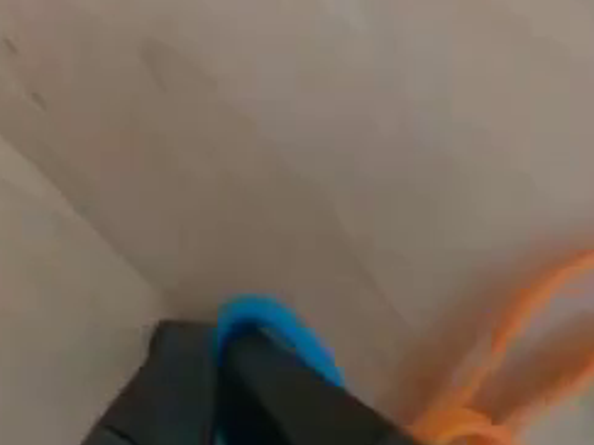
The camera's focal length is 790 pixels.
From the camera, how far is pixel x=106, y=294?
Pixel x=106, y=294 sits about 9.6 centimeters away.
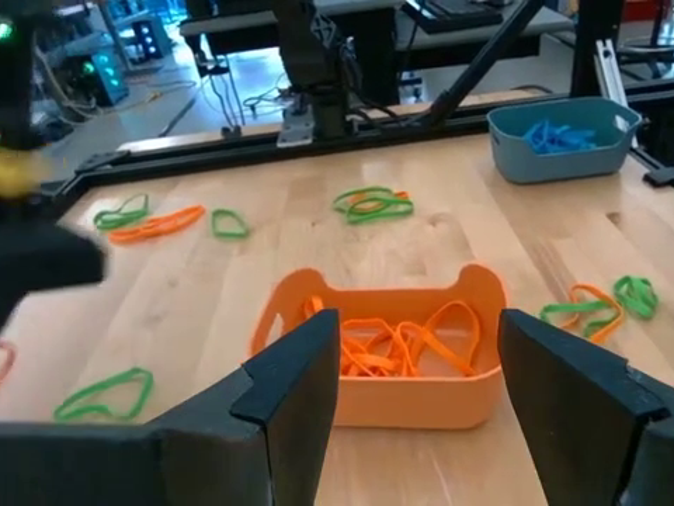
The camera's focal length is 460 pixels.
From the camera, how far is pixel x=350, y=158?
Pixel x=350, y=158 sits about 63.2 centimeters away.
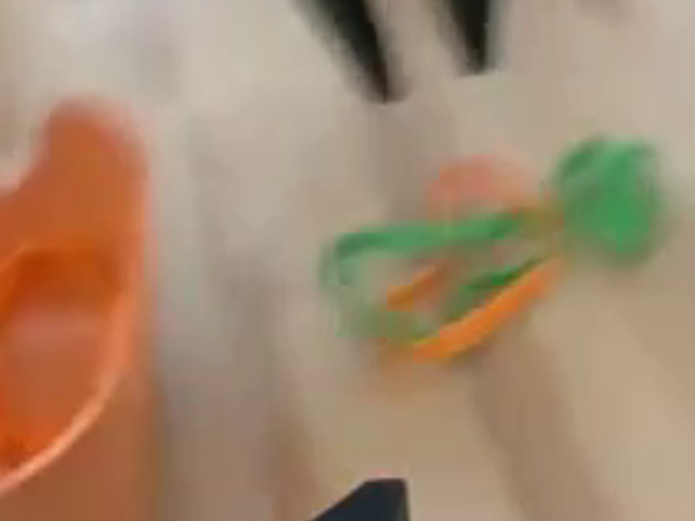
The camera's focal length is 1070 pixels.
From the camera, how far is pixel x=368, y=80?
Pixel x=368, y=80 sits about 23.4 centimeters away.
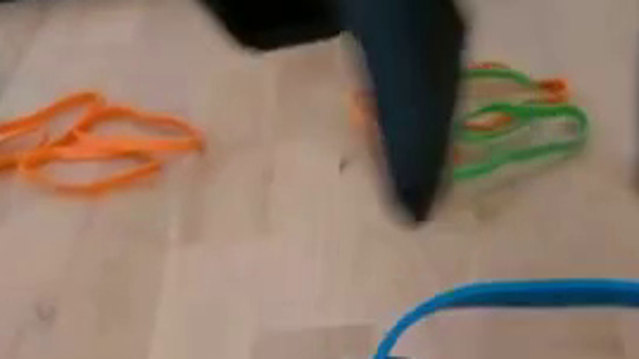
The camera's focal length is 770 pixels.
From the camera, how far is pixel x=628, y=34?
Pixel x=628, y=34 sits about 40.0 centimeters away.
